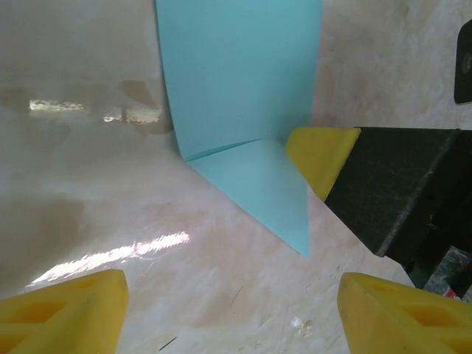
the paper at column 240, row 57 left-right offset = 0.3cm right
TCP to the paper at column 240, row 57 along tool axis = 7.5cm
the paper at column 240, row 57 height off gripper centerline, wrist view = 6.4cm up
